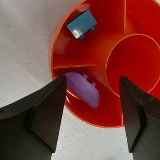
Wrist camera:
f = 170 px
Is the blurred purple brick @ <83, 88> within 3 centimeters of the gripper's line of approach? Return a boolean. -> false
How far must I translate sideways so my jaws align with the cyan brick @ <81, 24>? -> 1.2 centimeters to the left
Is the cyan brick @ <81, 24> beyond where the jaws end up after a 5 centimeters advance along their pointing direction? Return a boolean. -> true
